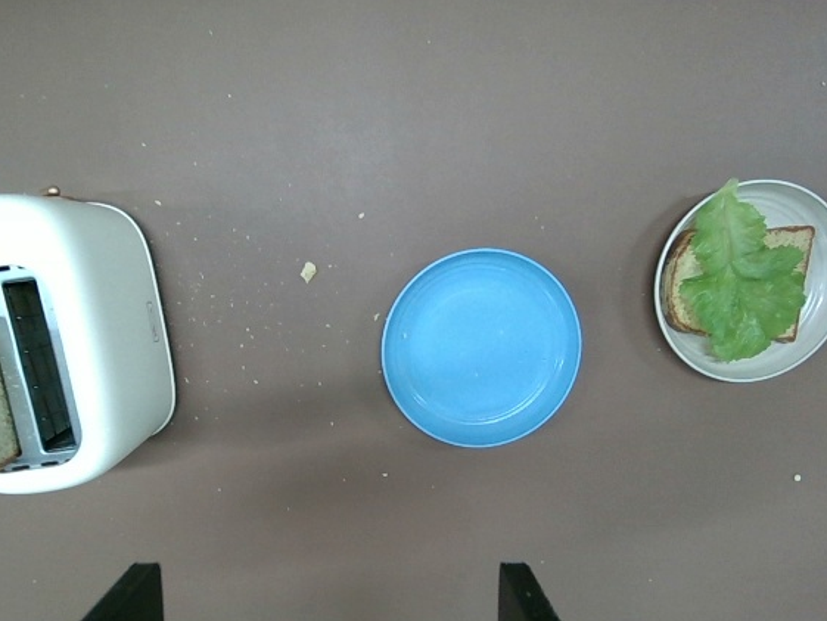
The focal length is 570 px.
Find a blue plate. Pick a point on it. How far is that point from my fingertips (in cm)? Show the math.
Where the fingertips would meet: pixel (332, 575), depth ≈ 16.4 cm
Blue plate: pixel (479, 353), depth ≈ 58.0 cm
Ahead = object depth - fingertip depth = 58.0 - 16.4 = 41.6 cm
Right of the fingertips ≈ 12.3 cm
Down from the fingertips ≈ -6.8 cm
Total distance = √(ahead² + right² + down²) = √(41.6² + 12.3² + (-6.8)²) = 43.9 cm
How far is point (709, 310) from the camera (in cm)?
54.9
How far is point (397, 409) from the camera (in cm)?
59.4
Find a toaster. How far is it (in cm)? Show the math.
Position in the image: (58, 270)
Opposite edges: (9, 195), (73, 484)
Span in pixels = √((73 - 9)² + (484 - 195)²) = 296 px
Actual span ≈ 21.4 cm
Distance = focal length × actual span / span in pixels = 570 × 21.4 / 296 = 41.2 cm
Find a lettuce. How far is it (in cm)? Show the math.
Position in the image: (745, 297)
Opposite edges: (695, 234), (783, 331)
Span in pixels = √((783 - 695)² + (331 - 234)²) = 131 px
Actual span ≈ 13.0 cm
Distance = focal length × actual span / span in pixels = 570 × 13.0 / 131 = 56.6 cm
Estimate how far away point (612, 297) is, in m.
0.58
